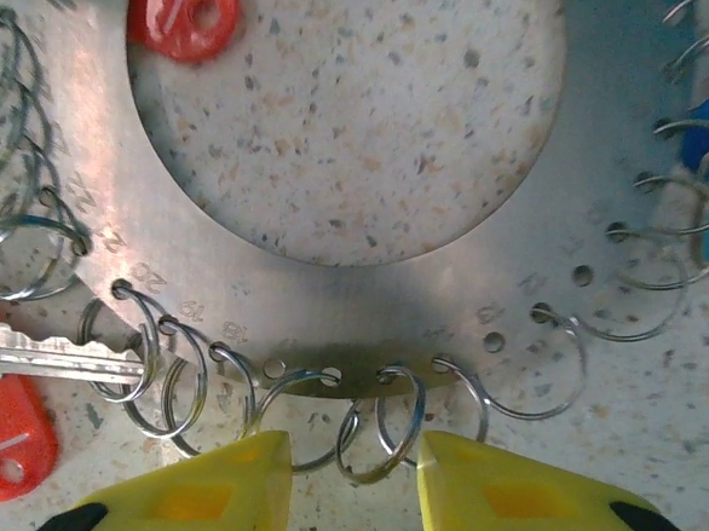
Operator: As seen from the wrist camera, should the red key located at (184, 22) be pushed left or right so that it lines up with the gripper?
A: left
B: right
Robot: B
Operator: Which way must the red key move to reach the grey metal plate located at (357, 321), left or right?
A: right
B: left
Robot: A
Operator: To get to the red key, does the grey metal plate located at (357, 321) need to travel up or down in the frame?
A: up
B: down
Robot: A
